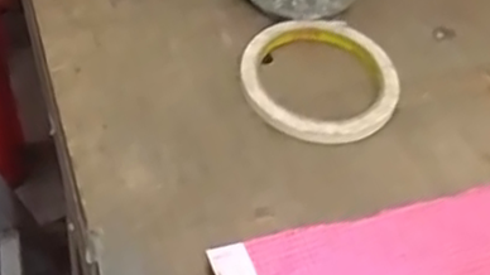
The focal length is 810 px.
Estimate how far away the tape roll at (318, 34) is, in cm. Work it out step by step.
Edge pixels: (240, 82), (399, 82)
Actual span ≈ 10.1 cm
Span in the image = 399 - 240 = 159 px
Distance = focal length × actual span / span in the image = 810 × 10.1 / 159 = 51.5 cm
